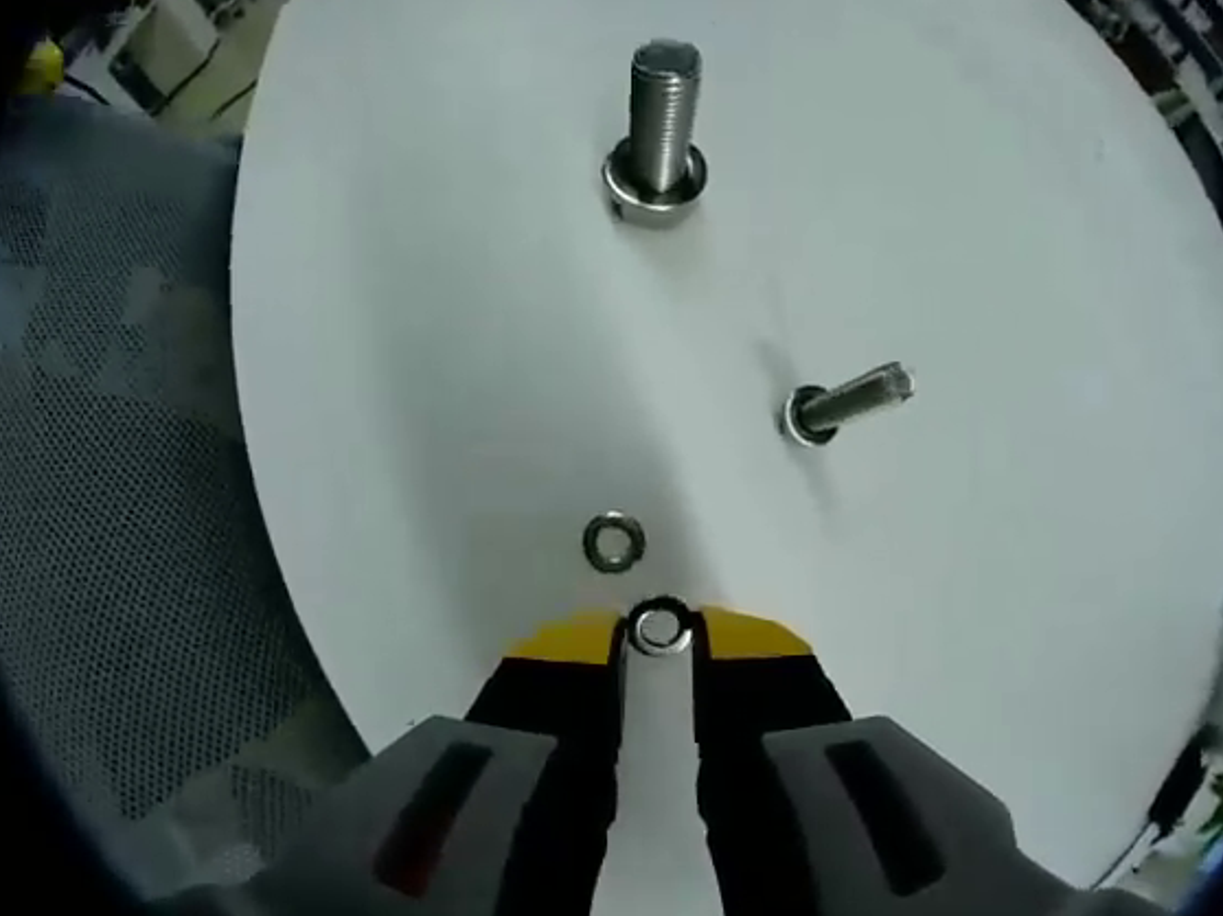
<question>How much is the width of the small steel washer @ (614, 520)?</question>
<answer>19 millimeters</answer>
